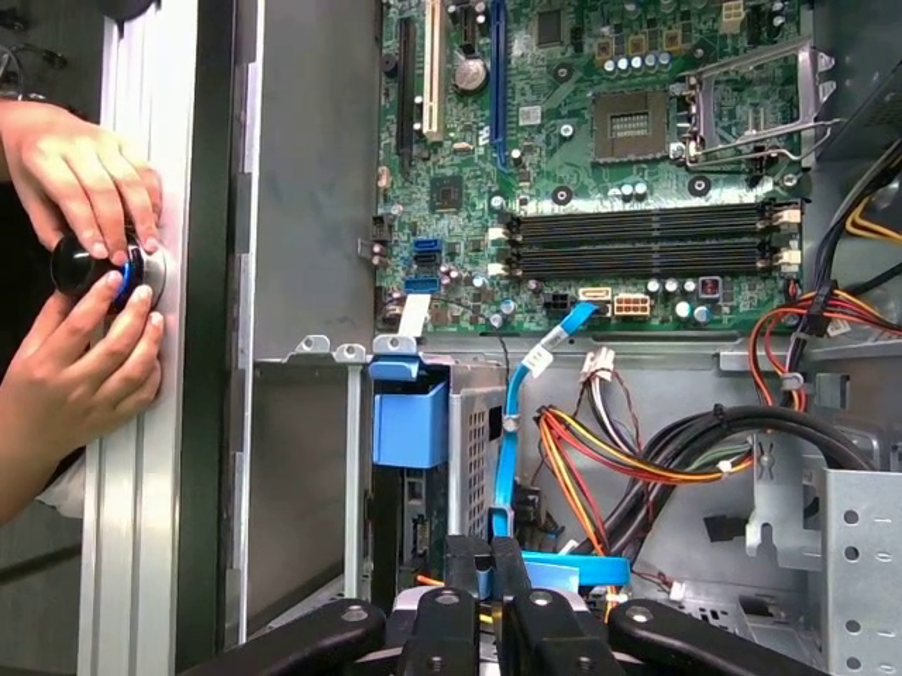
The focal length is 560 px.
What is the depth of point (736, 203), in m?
0.29
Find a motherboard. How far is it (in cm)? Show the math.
Pixel: (581, 148)
Endpoints: (379, 166), (802, 166)
Span in pixels = 802 - 379 = 423 px
True span ≈ 24.4 cm
Distance from the camera = focal length × true span / span in pixels = 560 × 24.4 / 423 = 32.3 cm
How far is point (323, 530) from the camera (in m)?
0.30
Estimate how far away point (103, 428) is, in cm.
43.1
